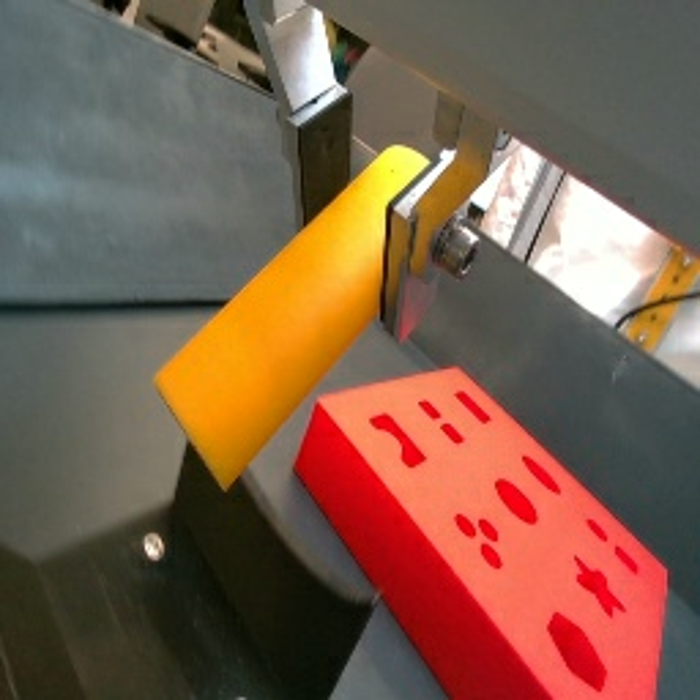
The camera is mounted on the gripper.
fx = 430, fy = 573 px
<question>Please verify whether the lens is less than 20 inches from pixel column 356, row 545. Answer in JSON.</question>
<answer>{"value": true}</answer>
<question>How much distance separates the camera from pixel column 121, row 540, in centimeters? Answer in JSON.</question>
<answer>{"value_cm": 21.4}</answer>
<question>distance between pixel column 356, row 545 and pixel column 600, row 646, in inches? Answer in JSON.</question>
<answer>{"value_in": 5.9}</answer>
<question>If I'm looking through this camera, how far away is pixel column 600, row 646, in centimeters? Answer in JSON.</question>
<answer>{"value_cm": 25.0}</answer>
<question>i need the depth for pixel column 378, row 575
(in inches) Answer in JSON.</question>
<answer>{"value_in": 10.8}</answer>
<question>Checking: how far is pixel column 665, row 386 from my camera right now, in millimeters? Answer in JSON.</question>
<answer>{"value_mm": 465}</answer>
